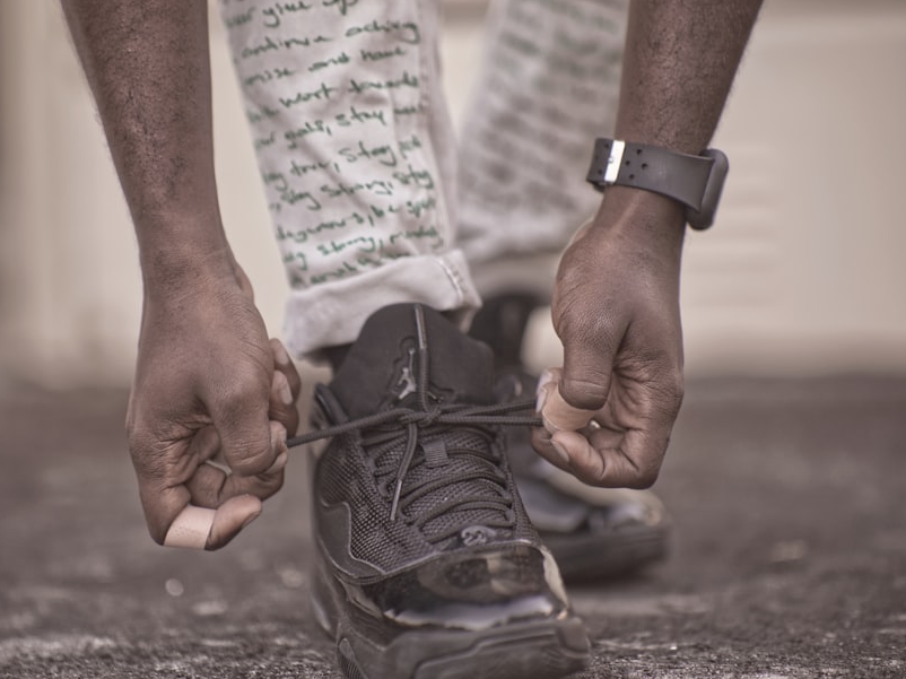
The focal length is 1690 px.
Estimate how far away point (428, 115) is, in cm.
91.0
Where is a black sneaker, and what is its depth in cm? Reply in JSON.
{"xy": [428, 521], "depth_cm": 80.9}
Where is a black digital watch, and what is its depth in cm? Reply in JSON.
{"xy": [663, 175], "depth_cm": 82.4}
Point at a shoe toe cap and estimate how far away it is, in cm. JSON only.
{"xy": [470, 589], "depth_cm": 76.6}
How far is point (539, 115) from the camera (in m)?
1.147
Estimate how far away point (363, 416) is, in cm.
86.2
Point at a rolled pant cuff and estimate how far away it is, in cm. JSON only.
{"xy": [372, 295], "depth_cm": 87.5}
